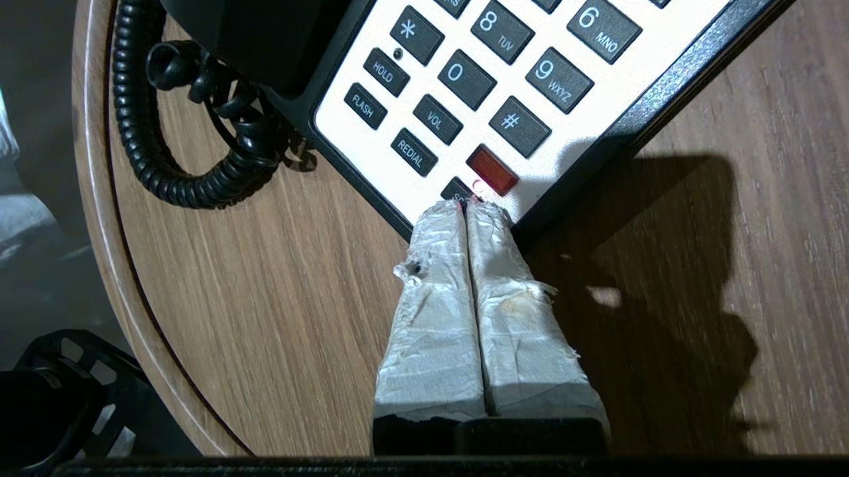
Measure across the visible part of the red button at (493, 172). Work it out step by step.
True size: about 1.5 cm
Opposite edges: (473, 152), (510, 189)
Size in pixels = sqrt((510 - 473)^2 + (189 - 152)^2) = 52 px
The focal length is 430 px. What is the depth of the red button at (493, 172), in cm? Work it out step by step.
Depth = focal length * true size / size in pixels = 430 * 1.5 / 52 = 12.4 cm
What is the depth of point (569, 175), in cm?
11.7
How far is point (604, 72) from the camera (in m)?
0.108
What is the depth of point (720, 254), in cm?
13.3
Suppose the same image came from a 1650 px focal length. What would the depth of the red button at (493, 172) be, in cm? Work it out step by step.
Depth = focal length * true size / size in pixels = 1650 * 1.5 / 52 = 47.6 cm
